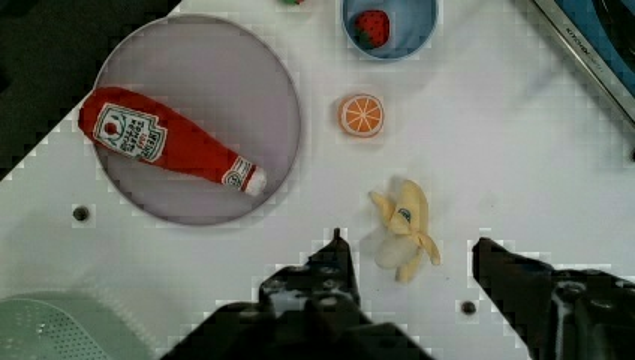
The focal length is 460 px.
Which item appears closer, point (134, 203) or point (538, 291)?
point (538, 291)

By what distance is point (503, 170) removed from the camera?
0.56 m

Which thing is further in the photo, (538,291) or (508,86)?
(508,86)

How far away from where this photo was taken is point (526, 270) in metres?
0.14

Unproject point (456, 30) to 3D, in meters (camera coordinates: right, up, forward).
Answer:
(0.161, 0.177, 0.569)

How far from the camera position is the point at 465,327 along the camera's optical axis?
1.806ft

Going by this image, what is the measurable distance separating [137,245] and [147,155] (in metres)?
0.12

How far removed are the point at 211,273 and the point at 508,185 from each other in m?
0.37

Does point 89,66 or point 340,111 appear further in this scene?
point 89,66

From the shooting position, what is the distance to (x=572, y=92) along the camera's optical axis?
22.26 inches

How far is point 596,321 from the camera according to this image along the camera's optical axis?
104mm

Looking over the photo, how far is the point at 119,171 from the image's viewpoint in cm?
54.6

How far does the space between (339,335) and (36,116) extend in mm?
1469

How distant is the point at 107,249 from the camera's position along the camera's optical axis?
0.56 metres

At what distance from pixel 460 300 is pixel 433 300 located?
0.03 meters

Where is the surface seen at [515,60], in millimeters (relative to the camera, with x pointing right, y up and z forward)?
(234, 140, 567)

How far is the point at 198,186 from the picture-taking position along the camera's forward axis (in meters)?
0.56

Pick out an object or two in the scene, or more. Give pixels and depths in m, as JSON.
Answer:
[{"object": "red ketchup bottle", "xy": [168, 147], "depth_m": 0.505}, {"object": "blue bowl", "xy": [390, 26], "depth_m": 0.563}, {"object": "orange slice", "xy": [361, 114], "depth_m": 0.559}, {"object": "grey plate", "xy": [225, 74], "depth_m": 0.572}, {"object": "white table", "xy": [524, 150], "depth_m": 0.562}, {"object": "banana", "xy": [405, 224], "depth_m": 0.544}]
